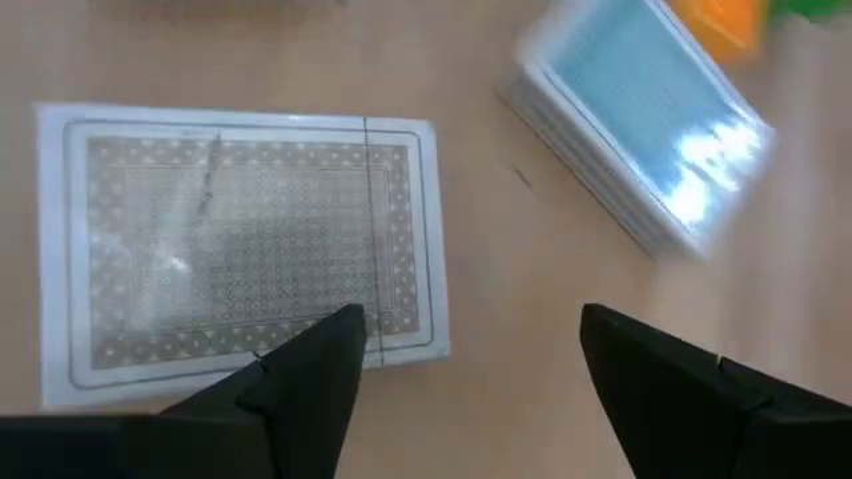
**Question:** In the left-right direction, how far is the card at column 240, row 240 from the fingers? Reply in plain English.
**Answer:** In the left-right direction, the card at column 240, row 240 is displaced from the claw by 5.6 cm left.

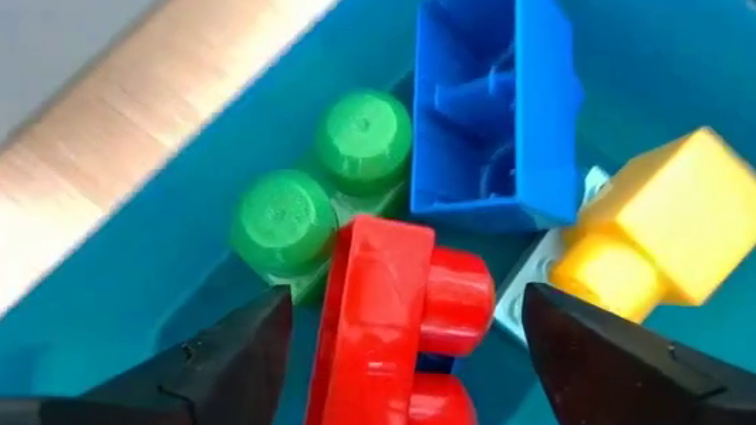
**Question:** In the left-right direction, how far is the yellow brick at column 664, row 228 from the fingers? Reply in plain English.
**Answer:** In the left-right direction, the yellow brick at column 664, row 228 is displaced from the claw by 6.6 cm right.

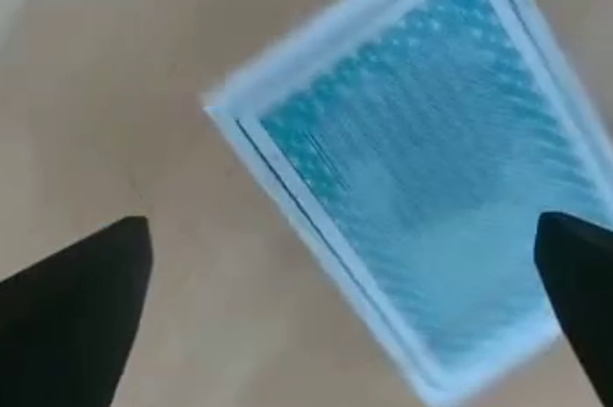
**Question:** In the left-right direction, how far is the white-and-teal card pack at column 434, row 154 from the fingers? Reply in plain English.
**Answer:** In the left-right direction, the white-and-teal card pack at column 434, row 154 is displaced from the claw by 2.3 cm right.

